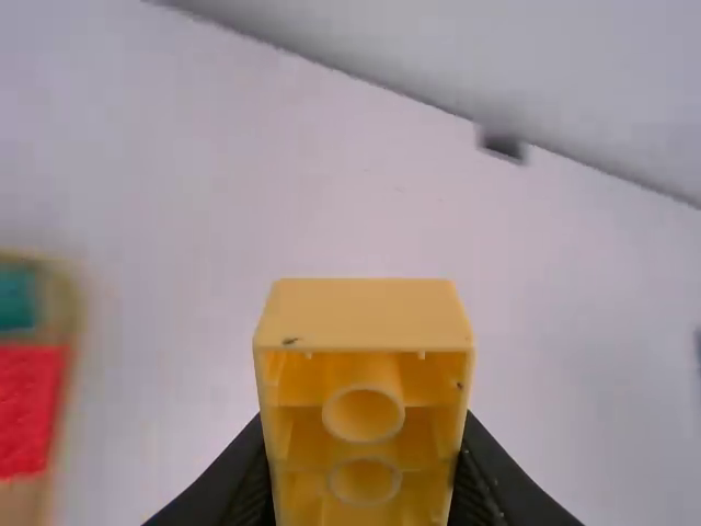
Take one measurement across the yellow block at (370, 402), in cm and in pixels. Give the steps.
Physical size ≈ 3.1 cm
Endpoints: (259, 402), (468, 402)
Size in pixels = 468 - 259 = 209 px
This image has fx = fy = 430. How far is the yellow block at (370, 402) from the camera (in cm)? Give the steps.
Distance = focal length · physical size / size in pixels = 430 · 3.1 / 209 = 6.4 cm
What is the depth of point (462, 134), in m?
0.437
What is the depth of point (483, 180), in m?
0.436
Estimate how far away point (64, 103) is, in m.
0.266
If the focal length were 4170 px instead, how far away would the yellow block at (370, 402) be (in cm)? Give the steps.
Distance = focal length · physical size / size in pixels = 4170 · 3.1 / 209 = 61.9 cm
